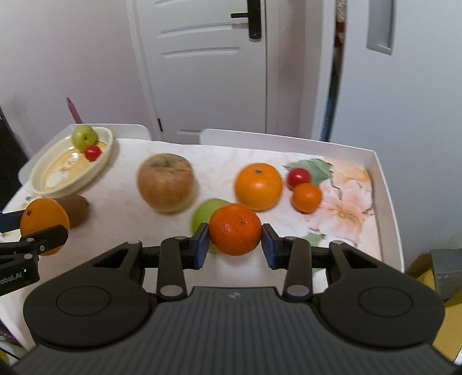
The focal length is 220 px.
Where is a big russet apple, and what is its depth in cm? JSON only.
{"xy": [165, 182], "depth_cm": 22.3}
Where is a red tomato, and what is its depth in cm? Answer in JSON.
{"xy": [299, 177], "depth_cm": 26.4}
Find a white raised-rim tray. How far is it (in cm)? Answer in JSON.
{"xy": [381, 192], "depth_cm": 22.8}
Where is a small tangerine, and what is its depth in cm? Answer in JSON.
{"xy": [234, 229], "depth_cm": 12.9}
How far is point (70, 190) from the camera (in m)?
0.275
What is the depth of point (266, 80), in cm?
109.0
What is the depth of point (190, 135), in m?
1.497
